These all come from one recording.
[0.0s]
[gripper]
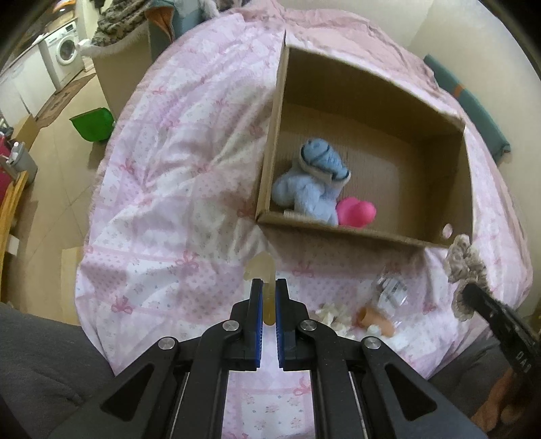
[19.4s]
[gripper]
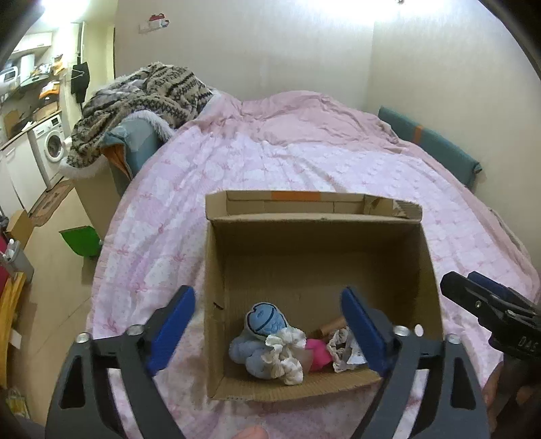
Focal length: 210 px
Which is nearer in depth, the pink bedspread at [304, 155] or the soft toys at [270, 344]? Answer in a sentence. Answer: I'd say the soft toys.
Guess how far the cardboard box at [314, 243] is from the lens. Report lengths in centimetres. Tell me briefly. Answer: Estimated at 27.4 centimeters.
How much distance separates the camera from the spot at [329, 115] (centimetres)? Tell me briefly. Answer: 114.2 centimeters.
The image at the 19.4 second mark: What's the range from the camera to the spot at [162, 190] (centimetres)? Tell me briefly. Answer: 40.3 centimeters.
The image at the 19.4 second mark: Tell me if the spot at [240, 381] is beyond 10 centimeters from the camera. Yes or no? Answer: Yes.
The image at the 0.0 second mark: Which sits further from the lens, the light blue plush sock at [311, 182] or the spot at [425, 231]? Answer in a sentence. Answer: The spot at [425, 231] lies farther out.
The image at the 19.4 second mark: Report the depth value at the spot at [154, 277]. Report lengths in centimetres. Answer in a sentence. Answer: The depth is 29.7 centimeters.
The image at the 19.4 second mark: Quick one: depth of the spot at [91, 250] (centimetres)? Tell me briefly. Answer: Maybe 79.4 centimeters.
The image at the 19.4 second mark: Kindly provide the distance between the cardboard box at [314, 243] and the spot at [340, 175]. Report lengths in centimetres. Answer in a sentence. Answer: They're about 42.8 centimeters apart.
